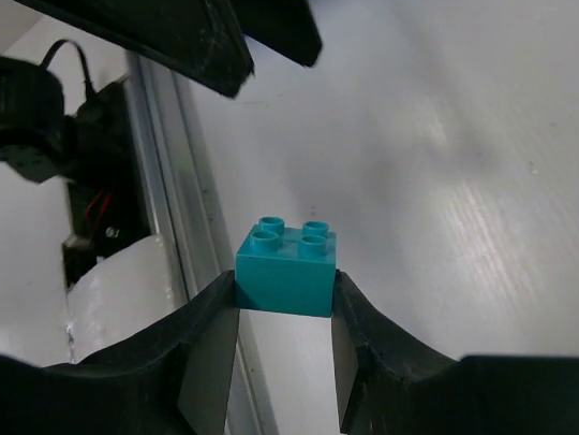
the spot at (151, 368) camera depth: 6.5 centimeters
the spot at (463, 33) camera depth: 32.1 centimeters
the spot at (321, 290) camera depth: 13.1 centimeters
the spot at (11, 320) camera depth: 49.6 centimeters
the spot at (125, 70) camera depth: 49.5 centimeters
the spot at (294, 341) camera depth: 32.6 centimeters
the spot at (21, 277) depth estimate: 50.5 centimeters
